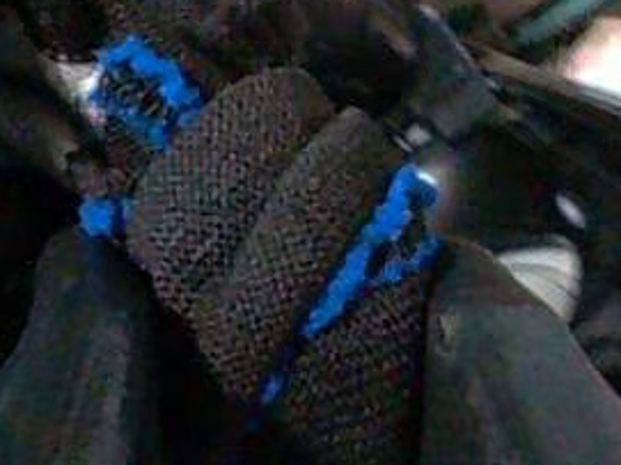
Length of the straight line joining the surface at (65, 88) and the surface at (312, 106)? The surface at (65, 88) and the surface at (312, 106) sit about 2.4 centimeters from each other.
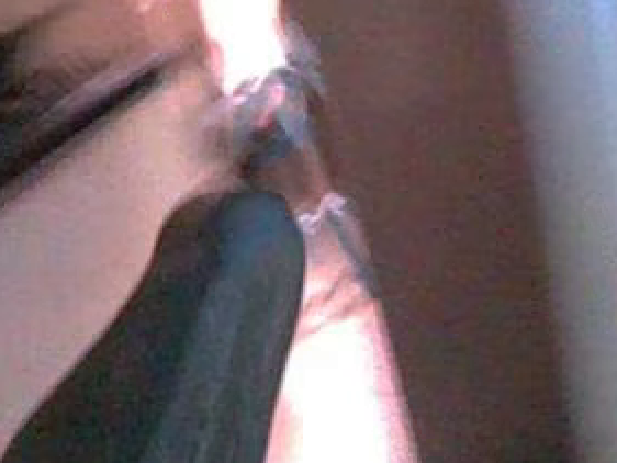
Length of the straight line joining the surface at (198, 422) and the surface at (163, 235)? The surface at (198, 422) and the surface at (163, 235) sit about 2.6 centimeters from each other.
